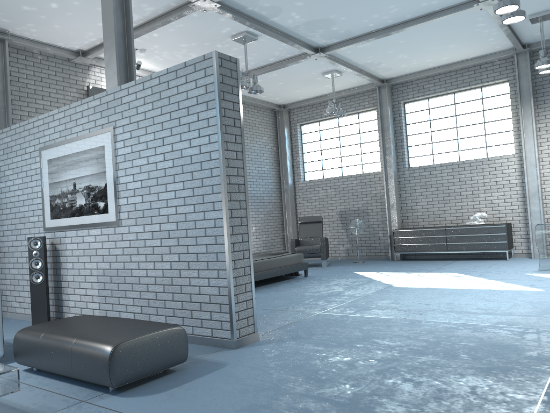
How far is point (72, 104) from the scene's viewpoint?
5.32 metres

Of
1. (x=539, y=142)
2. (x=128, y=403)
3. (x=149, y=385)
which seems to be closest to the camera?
(x=128, y=403)

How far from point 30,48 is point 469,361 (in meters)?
7.24

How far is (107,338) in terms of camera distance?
3.14m

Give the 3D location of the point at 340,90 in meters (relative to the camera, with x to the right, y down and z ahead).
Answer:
(1.55, -2.73, 11.24)

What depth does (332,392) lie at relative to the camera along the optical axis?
2.81 m

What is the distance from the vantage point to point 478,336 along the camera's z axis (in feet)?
12.5

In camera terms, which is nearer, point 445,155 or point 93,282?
point 93,282

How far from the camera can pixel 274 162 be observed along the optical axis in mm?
12213

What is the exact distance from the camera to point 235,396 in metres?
2.86

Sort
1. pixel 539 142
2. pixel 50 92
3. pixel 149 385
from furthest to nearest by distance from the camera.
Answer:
pixel 539 142
pixel 50 92
pixel 149 385

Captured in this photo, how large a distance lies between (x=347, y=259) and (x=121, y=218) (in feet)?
24.6

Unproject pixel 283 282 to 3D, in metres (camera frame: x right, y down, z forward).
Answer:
(0.14, 1.28, 8.05)

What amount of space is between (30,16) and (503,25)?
7.02 meters

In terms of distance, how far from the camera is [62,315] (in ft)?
18.1

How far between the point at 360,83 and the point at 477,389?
8953 millimetres

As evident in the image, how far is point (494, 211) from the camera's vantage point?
9.51m

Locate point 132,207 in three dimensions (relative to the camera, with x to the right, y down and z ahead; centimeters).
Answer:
(-141, 1, 472)

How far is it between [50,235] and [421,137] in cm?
791

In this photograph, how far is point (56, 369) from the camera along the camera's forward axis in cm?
333

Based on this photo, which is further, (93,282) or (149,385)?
(93,282)

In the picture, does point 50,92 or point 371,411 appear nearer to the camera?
point 371,411

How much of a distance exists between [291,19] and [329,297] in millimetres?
4073
